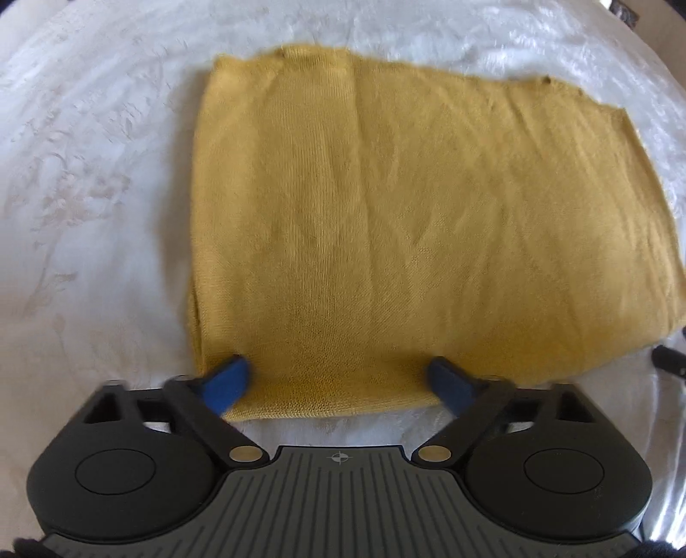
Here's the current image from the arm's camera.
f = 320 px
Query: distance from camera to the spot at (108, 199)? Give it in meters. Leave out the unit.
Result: 0.152
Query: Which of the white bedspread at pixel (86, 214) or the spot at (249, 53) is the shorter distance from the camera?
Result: white bedspread at pixel (86, 214)
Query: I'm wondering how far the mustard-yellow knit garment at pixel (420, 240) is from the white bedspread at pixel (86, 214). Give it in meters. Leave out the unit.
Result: 0.198
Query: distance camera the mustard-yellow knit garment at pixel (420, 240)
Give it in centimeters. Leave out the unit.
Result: 14.9
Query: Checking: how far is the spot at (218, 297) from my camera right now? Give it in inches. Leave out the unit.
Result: 5.4
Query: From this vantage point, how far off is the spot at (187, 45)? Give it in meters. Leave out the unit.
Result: 0.204
